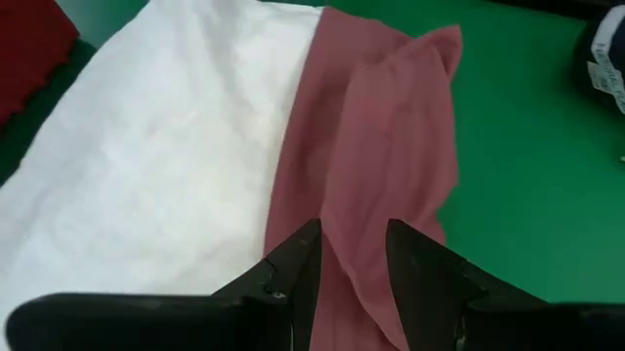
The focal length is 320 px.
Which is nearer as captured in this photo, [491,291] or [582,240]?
[491,291]

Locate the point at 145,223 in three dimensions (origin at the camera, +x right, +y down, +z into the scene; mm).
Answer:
(-94, 25, 173)

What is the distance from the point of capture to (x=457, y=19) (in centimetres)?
31.6

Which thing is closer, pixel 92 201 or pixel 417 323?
pixel 417 323

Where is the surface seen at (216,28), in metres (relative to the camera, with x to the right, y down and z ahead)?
(-0.074, -0.112, 0.234)

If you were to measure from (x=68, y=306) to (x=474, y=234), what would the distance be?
0.773 feet

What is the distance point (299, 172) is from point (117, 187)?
4.16 inches

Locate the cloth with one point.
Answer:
[356,196]

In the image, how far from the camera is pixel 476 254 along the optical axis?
0.217 metres

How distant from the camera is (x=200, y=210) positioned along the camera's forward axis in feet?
0.590

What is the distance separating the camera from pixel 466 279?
6.4 cm

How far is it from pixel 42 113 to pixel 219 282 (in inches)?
10.16

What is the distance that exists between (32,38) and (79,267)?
238 millimetres

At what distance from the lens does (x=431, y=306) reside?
0.226ft

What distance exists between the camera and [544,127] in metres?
0.258

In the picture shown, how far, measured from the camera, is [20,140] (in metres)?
0.272

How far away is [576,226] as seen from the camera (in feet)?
0.731

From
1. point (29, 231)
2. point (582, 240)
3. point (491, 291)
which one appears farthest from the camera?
point (582, 240)
